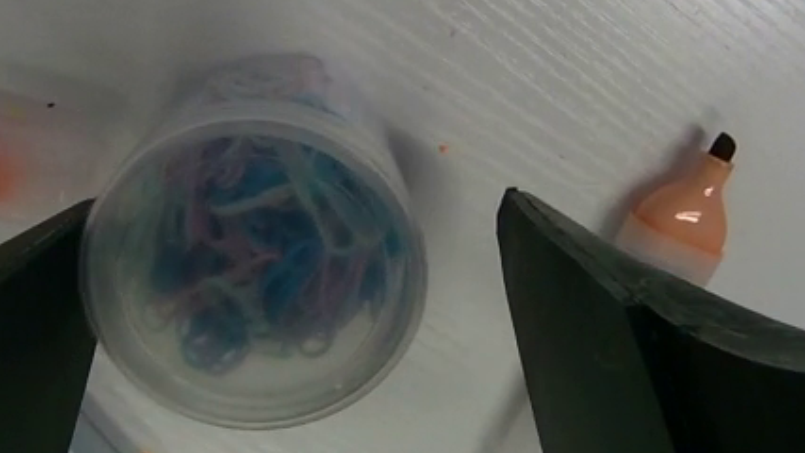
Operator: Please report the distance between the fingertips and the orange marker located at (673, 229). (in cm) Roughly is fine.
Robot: 9
